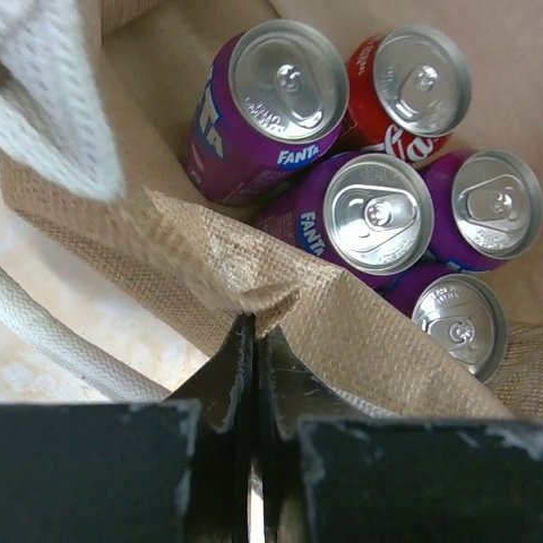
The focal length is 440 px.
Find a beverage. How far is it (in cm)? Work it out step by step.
Position in the image: (359, 214)
Edges: (303, 180), (426, 245)
Apparent size = √((426 − 303)² + (245 − 180)²) = 139 px
Actual size ≈ 6.1 cm
Depth = focal length × actual size / apparent size = 440 × 6.1 / 139 = 19.3 cm
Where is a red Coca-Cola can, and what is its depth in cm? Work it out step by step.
Position in the image: (410, 78)
Edges: (399, 157), (415, 25)
Apparent size = √((415 − 399)² + (157 − 25)²) = 133 px
Actual size ≈ 6.1 cm
Depth = focal length × actual size / apparent size = 440 × 6.1 / 133 = 20.2 cm
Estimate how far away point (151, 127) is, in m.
0.270
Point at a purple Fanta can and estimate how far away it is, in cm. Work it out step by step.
Position in the image: (274, 101)
Edges: (202, 94), (335, 138)
Apparent size = √((335 − 202)² + (138 − 94)²) = 140 px
Actual size ≈ 6.0 cm
Depth = focal length × actual size / apparent size = 440 × 6.0 / 140 = 18.9 cm
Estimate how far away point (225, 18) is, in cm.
28.7
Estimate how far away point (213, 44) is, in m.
0.285
